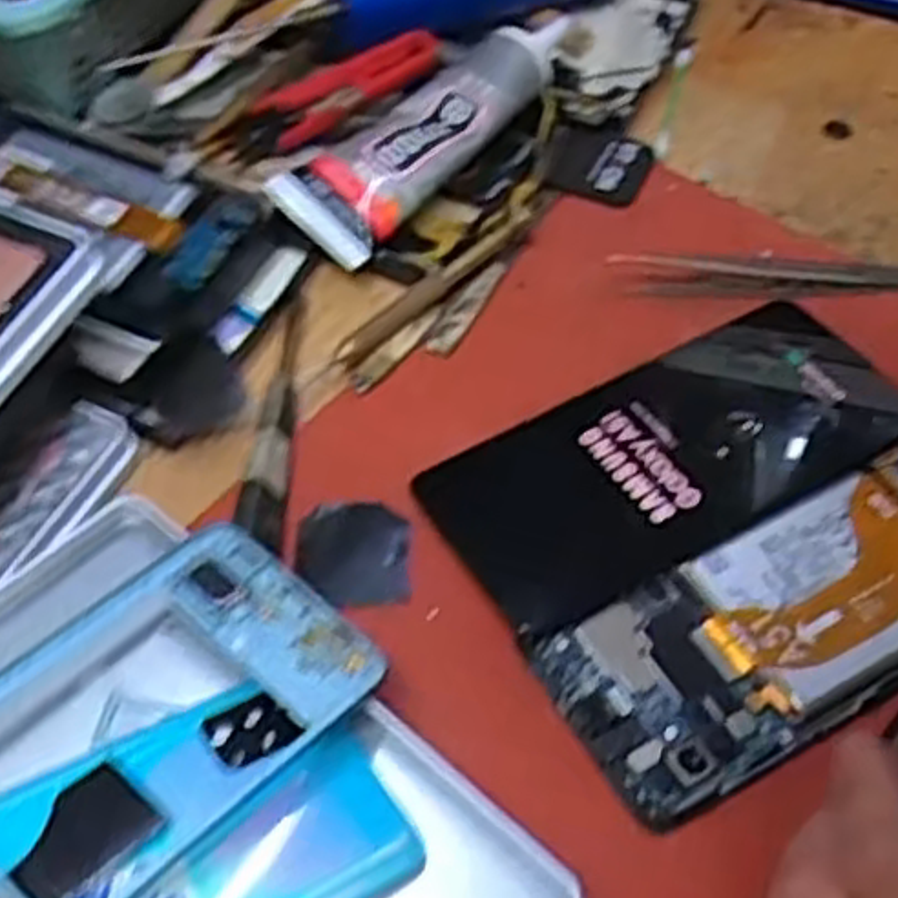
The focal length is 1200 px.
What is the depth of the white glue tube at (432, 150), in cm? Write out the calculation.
Endpoints: (324, 252), (569, 16)
Physical span ≈ 13.0 cm
Apparent span = √((569 − 324)² + (252 − 16)²) = 340 px
Distance = focal length × physical span / apparent span = 1200 × 13.0 / 340 = 45.9 cm
